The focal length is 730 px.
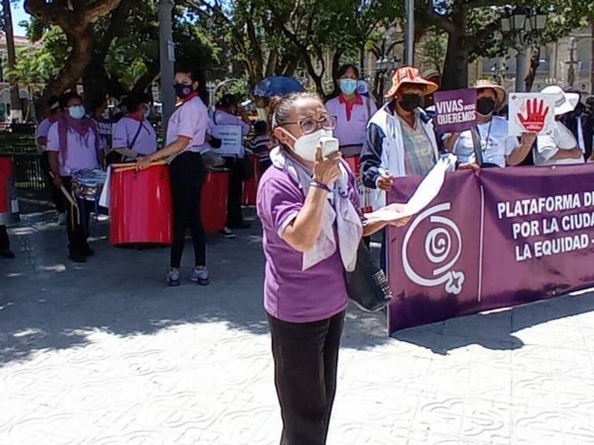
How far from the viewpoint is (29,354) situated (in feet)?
14.6

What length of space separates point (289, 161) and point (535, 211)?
11.4 feet

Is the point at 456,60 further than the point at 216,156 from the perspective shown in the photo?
Yes

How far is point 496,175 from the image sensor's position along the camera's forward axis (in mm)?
5241

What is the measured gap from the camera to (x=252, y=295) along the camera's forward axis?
589cm

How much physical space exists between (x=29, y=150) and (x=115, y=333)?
10659 mm

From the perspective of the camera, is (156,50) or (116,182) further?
(156,50)

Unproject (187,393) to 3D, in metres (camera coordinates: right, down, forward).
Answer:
(-0.59, 0.92, 3.90)

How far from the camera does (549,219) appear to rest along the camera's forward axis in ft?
18.5

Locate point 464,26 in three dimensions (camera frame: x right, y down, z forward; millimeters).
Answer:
(4170, -4916, 18776)

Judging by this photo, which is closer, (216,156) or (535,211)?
(535,211)

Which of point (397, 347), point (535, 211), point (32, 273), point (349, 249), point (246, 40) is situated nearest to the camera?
point (349, 249)

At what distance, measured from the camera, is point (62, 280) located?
6.37m

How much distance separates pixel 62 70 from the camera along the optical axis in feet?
34.2

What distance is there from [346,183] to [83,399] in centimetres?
207

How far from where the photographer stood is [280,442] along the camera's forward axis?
9.74 feet

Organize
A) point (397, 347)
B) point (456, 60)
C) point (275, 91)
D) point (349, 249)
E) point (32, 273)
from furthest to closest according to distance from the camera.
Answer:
point (456, 60), point (275, 91), point (32, 273), point (397, 347), point (349, 249)

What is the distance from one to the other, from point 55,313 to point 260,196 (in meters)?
3.39

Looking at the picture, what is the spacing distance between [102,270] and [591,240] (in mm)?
4208

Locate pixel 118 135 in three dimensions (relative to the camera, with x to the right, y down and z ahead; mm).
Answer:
(-1730, -845, 6935)

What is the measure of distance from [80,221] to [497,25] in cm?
1562

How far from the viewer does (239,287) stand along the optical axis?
614cm

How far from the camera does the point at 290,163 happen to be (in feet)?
8.25
